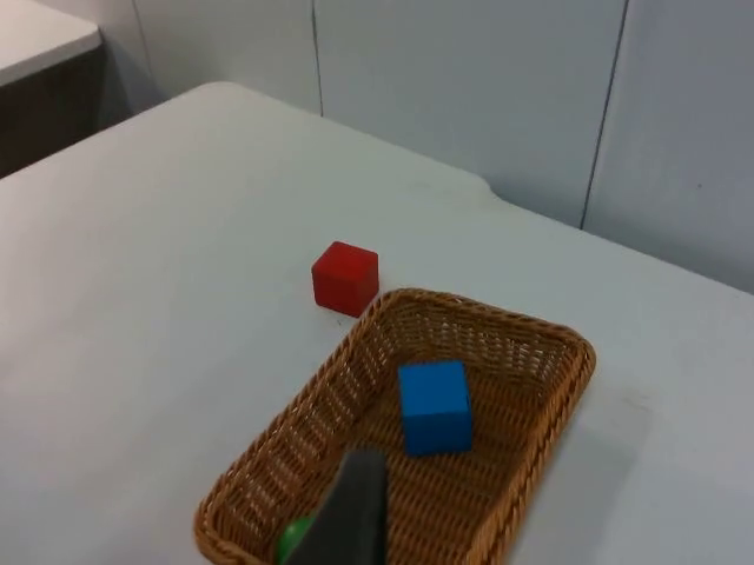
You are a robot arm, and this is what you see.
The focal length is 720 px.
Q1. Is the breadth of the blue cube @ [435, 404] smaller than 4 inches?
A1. Yes

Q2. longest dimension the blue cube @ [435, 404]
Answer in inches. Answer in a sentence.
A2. It's 2.7 inches long.

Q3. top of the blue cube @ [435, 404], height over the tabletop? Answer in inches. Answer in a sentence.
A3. It reaches 2.6 inches.

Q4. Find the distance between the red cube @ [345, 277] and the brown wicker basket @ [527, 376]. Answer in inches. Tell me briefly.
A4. Just about 7.4 inches.

